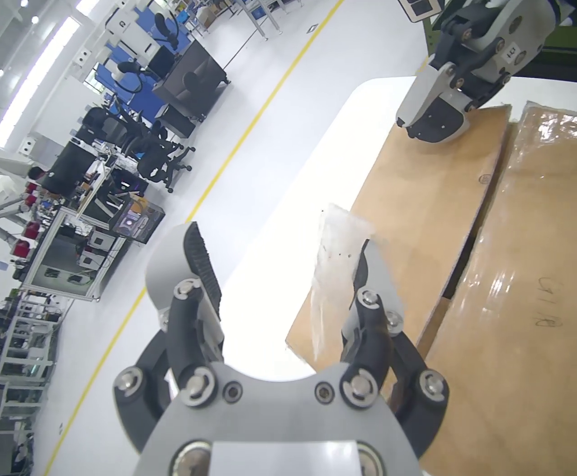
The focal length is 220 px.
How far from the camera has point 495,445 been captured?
0.12 meters

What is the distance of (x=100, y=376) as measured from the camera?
1999 mm

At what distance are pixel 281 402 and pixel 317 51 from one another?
2.74 m

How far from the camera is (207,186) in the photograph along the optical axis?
7.301ft

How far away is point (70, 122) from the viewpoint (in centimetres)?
396.8

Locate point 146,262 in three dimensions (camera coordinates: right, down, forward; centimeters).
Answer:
(-161.1, 27.6, 234.7)

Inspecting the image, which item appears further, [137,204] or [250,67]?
[250,67]

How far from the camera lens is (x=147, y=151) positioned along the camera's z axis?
8.434 feet

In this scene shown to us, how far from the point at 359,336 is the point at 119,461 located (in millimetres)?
2498

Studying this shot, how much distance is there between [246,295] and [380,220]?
392 mm

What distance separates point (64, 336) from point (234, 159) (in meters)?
4.17

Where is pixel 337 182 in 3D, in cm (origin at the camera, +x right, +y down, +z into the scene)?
(11.2, -12.8, 50.5)

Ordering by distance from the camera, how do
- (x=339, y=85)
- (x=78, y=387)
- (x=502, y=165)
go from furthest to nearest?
(x=78, y=387), (x=339, y=85), (x=502, y=165)

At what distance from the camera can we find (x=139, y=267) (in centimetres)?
240.3

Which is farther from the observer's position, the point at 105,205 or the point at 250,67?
the point at 250,67

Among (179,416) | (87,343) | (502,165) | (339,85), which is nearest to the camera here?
(179,416)

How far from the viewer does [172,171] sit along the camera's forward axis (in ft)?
9.50

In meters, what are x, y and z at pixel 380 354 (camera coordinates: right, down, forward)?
(0.031, 0.039, 0.071)

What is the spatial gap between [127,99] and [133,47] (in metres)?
0.78

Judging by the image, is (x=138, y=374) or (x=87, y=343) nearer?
(x=138, y=374)

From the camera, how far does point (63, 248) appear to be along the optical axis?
104.80 inches

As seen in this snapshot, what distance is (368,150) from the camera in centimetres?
49.0

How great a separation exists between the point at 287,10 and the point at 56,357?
21.752 feet
